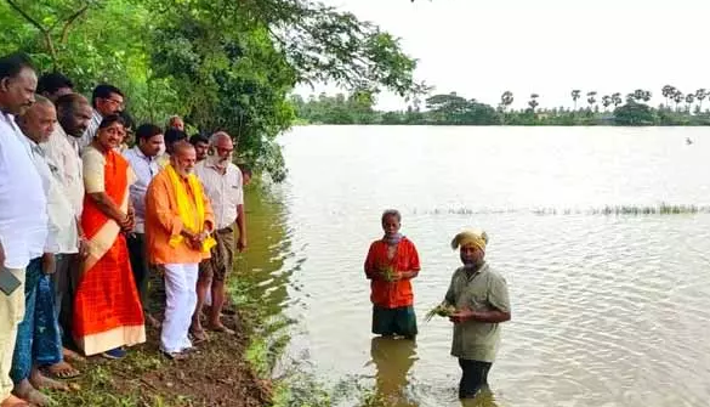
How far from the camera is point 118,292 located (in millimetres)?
4989

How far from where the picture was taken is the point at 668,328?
29.0 ft

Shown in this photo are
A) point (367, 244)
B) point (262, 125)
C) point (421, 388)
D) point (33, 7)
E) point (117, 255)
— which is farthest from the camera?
point (262, 125)

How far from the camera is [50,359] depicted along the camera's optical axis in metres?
4.41

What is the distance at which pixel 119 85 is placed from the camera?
34.3 feet

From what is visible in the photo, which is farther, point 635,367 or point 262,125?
point 262,125

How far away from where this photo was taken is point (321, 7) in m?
6.29

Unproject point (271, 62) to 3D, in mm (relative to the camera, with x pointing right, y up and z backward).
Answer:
(-886, 1487, -7053)

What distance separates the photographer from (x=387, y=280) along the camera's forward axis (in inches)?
279

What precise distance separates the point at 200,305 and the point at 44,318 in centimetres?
213

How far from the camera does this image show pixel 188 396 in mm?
4929

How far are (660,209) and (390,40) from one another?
17383mm

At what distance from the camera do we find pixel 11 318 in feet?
11.4

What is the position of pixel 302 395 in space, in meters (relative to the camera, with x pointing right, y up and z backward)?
(-0.48, -1.76, -6.07)

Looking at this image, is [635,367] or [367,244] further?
[367,244]

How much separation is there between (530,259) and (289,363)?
26.0 feet

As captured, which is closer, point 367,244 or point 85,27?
point 85,27

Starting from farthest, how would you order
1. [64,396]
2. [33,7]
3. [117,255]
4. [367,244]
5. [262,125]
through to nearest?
[262,125], [367,244], [33,7], [117,255], [64,396]

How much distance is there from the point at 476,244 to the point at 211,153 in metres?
2.78

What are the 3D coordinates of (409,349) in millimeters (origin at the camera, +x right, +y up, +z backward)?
(616, -1646, -7507)

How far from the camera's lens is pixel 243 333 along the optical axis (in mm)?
7227

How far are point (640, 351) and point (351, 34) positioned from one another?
16.5 ft

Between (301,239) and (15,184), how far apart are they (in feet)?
40.0
